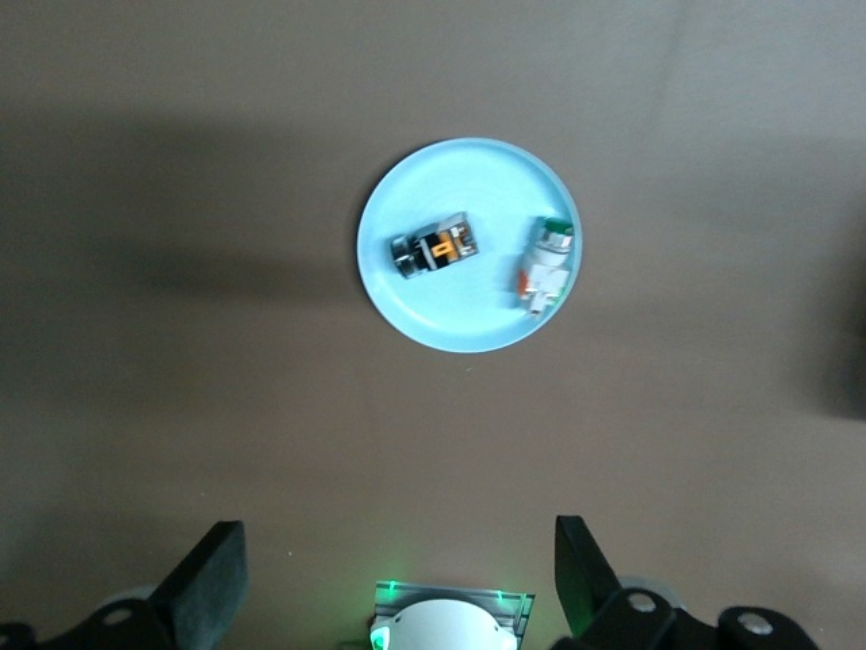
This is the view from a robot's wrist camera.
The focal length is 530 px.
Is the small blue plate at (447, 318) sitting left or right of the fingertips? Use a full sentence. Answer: Horizontally, the small blue plate at (447, 318) is offset from the gripper to the right.
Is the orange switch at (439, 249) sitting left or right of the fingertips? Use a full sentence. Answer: Horizontally, the orange switch at (439, 249) is offset from the gripper to the right.
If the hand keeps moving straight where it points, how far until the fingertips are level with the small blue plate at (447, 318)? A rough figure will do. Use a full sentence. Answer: For the fingertips to be even with the small blue plate at (447, 318), the arm must advance 32 cm.
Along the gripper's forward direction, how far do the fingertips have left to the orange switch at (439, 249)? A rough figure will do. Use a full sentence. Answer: The approach depth from the fingertips to the orange switch at (439, 249) is about 27 cm.
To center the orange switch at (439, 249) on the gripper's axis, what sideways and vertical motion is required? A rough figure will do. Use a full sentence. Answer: The in-plane displacement from the gripper axis to the orange switch at (439, 249) amounts to 1 cm right and 10 cm up.
